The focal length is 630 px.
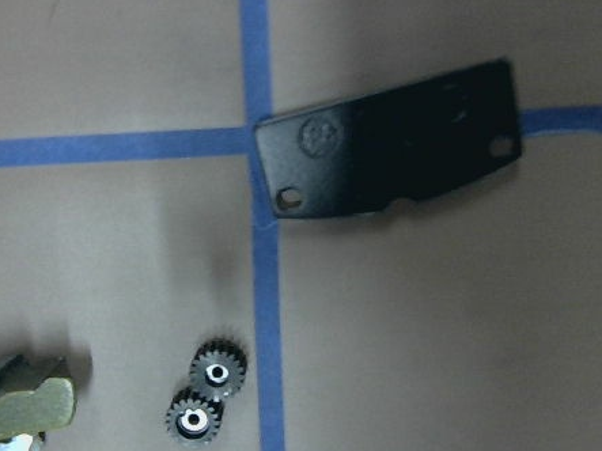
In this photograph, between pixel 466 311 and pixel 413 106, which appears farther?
pixel 466 311

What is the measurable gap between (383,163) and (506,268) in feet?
0.207

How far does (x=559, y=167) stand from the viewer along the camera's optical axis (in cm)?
23.4

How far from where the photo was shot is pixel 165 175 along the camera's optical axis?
0.757 ft

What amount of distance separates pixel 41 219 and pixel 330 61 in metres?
0.122

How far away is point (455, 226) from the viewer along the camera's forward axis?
0.237m

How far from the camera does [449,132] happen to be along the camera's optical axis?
221 millimetres

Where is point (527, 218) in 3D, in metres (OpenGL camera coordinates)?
(0.083, 0.003, -0.237)

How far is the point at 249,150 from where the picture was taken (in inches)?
9.04

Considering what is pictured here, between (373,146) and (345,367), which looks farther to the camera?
(345,367)

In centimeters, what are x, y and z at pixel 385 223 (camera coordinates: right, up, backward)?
(3.1, 0.1, -23.6)

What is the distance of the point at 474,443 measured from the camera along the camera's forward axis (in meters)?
0.253

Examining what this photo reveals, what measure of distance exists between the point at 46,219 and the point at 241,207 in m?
0.074

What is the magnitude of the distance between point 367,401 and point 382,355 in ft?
0.066

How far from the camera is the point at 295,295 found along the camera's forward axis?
24.0cm

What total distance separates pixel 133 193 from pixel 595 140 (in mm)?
168

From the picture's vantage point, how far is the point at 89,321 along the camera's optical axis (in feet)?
0.787

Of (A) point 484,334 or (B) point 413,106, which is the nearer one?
(B) point 413,106

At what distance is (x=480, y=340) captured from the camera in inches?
9.65

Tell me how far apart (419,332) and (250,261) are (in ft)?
0.230

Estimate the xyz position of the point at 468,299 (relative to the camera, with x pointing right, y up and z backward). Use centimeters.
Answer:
(6.3, -2.8, -24.2)
